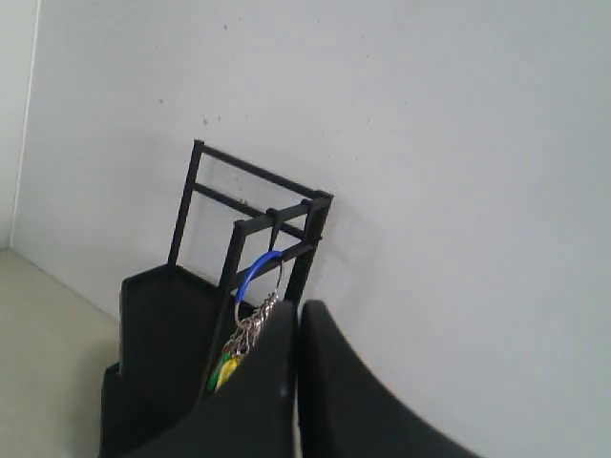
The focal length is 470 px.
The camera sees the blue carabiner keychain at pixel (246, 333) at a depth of 50.5 cm.
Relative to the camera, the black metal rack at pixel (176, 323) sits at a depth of 63.0 cm.
